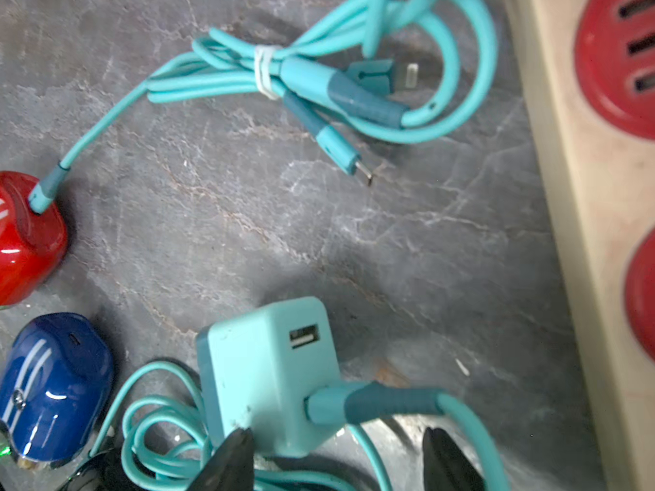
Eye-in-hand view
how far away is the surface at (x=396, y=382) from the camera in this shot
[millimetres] I'd say 113 millimetres.
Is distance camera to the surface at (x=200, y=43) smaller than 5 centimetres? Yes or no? no
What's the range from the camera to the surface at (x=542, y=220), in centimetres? Roughly 9 centimetres from the viewpoint.
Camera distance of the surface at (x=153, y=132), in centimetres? Somewhere near 16 centimetres.
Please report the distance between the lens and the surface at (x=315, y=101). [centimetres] The camera is 10 centimetres from the surface at (x=315, y=101).
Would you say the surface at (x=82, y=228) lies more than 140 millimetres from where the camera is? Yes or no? yes
